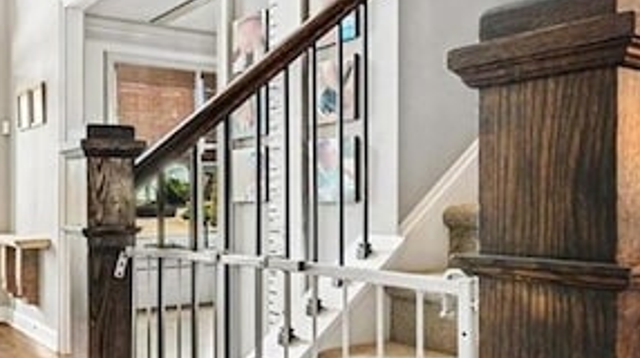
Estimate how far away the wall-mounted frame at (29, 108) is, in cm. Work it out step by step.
Endpoints: (31, 85), (31, 129)
Physical span: about 32.0 cm
Span in the image = 129 - 85 = 44 px
Focal length: about 770 px
Depth = focal length * physical span / span in the image = 770 * 32.0 / 44 = 560.0 cm
